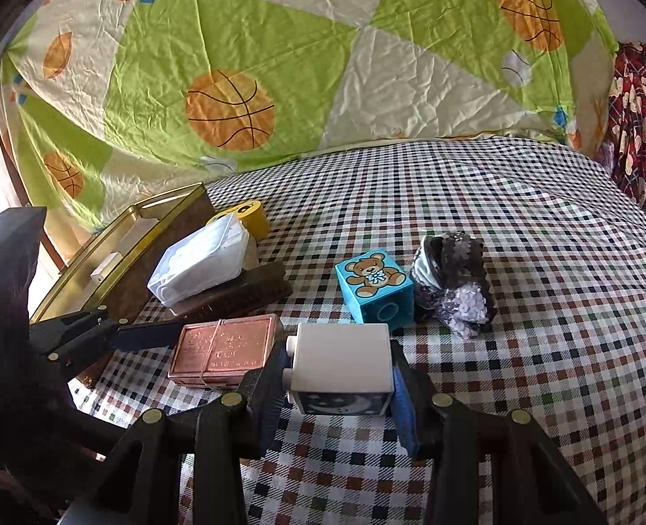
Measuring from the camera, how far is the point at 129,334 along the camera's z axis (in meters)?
0.141

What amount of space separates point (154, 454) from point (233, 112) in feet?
1.510

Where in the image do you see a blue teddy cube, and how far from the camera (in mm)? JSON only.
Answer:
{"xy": [376, 286], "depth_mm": 139}

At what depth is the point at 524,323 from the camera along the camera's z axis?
12.7 centimetres

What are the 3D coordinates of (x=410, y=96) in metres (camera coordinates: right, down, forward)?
(0.132, -0.259, 0.353)

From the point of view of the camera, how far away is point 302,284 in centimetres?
20.3

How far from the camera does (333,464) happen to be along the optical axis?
9.9 cm

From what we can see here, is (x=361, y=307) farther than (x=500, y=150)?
No

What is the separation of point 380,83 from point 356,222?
0.260 m

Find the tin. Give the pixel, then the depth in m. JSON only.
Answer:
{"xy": [225, 348], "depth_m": 0.146}

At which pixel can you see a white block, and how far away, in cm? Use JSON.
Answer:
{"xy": [340, 357], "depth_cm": 9.9}

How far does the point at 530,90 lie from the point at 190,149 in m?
0.610

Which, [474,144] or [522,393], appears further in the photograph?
[474,144]

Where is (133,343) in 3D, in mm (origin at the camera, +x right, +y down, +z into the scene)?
(-127, 52, 145)

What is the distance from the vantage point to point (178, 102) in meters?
0.368

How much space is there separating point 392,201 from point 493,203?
10.6 cm

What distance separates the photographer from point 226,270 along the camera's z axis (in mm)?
172

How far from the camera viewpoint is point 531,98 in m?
0.298

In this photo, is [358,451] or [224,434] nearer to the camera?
[224,434]

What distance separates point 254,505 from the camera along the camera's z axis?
0.086 meters
